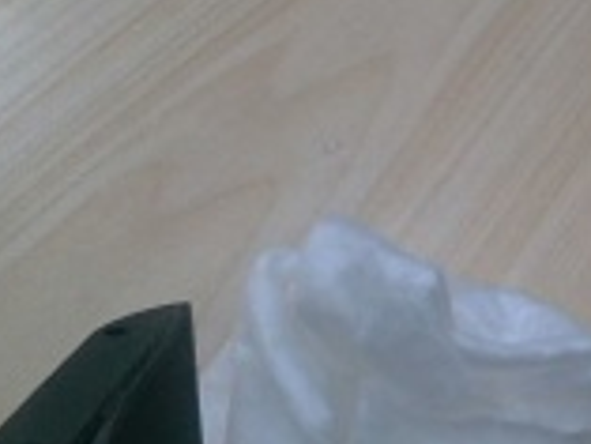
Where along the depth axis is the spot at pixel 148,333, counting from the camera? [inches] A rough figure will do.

4 in or so.

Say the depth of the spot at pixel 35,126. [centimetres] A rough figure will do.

Roughly 18 cm.

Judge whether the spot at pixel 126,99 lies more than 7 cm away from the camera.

yes

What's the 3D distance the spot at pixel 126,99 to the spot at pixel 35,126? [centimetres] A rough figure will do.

Straight line: 2 cm.

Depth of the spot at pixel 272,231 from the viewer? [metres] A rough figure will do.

The depth is 0.16 m.

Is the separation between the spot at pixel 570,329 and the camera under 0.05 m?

no

